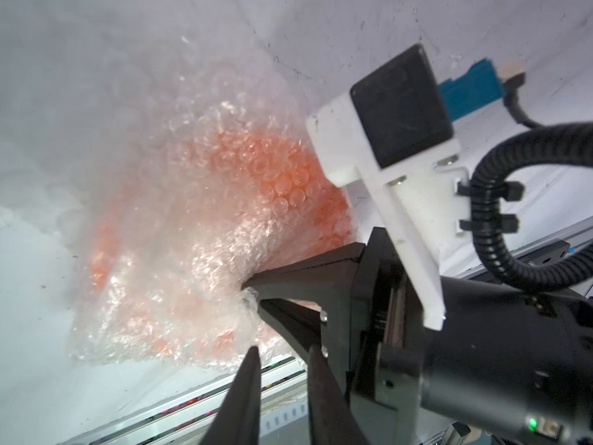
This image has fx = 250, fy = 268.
Guess how far pixel (7,386) is from the lens. Answer: 153 mm from the camera.
which is nearer, pixel (122,123) or pixel (409,39) Answer: Pixel (122,123) is the nearer one.
which is nearer, pixel (203,159) or pixel (558,106) Answer: Pixel (203,159) is closest.
Pixel (165,340) vs pixel (93,66): is the first one farther from the camera? (yes/no) Answer: yes
